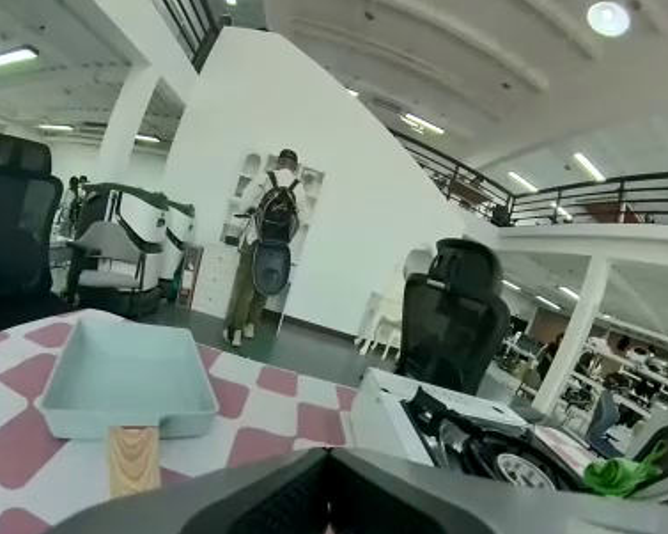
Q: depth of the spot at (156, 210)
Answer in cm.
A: 198.8 centimeters
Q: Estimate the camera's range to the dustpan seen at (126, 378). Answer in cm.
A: 25.1 centimeters
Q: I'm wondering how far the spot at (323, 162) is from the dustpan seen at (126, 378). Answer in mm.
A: 3226 millimeters
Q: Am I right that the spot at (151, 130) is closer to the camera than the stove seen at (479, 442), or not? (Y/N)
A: N
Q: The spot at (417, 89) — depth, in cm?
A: 581.8 centimeters
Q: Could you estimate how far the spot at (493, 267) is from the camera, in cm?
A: 77.5 centimeters
